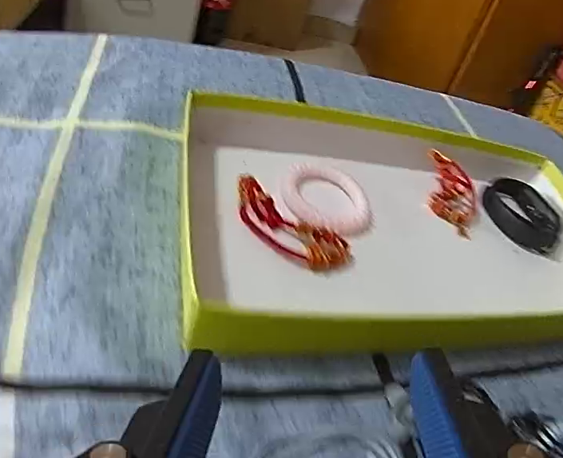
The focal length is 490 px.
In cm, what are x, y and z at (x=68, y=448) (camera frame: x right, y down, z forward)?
(-7.6, 7.6, 14.8)

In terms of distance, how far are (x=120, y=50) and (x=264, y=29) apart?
1.348m

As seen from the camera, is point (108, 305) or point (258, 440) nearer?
point (258, 440)

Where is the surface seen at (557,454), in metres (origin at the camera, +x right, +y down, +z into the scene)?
(0.129, 0.107, 0.188)

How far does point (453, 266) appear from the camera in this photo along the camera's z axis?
0.272 meters

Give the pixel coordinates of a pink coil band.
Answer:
[326,196]

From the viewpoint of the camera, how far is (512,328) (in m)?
0.220

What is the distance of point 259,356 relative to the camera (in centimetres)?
19.7

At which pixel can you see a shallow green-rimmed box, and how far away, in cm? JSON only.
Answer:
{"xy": [384, 327], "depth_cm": 19.5}

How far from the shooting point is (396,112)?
0.387 meters

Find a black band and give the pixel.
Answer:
[525, 213]

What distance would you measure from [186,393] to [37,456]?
0.091m

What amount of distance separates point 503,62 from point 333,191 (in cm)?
101.5

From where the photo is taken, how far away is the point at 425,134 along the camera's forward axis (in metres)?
0.318

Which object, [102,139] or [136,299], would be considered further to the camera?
[102,139]

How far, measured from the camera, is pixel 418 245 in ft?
0.905

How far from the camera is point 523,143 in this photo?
42.5cm

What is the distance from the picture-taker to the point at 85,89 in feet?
0.991

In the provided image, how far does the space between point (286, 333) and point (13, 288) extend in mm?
117

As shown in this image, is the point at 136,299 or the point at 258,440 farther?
the point at 136,299
